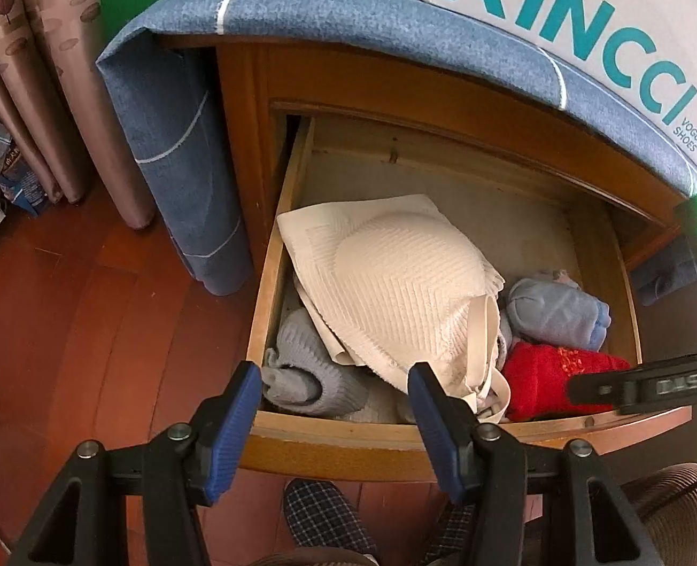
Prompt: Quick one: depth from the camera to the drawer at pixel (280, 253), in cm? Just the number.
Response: 21.7

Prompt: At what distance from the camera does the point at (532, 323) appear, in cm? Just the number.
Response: 24.0

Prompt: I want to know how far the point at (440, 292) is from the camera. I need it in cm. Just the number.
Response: 19.9

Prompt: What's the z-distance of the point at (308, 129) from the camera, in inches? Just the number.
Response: 10.6

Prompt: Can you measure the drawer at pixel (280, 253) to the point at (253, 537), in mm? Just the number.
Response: 464

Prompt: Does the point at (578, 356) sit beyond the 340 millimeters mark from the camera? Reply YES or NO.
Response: NO

